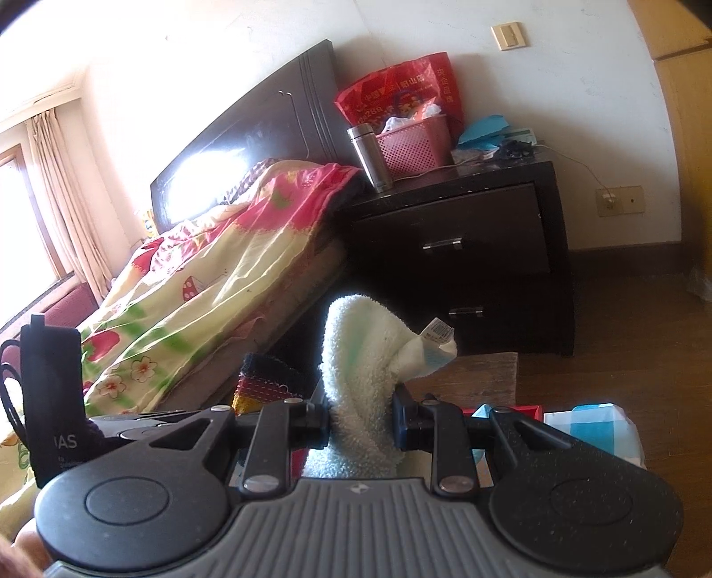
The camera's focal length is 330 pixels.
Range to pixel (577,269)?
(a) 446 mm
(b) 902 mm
b
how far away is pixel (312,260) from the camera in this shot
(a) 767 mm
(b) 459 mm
a
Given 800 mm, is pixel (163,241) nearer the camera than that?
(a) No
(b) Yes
a
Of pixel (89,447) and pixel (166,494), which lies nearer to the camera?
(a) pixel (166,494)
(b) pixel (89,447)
a
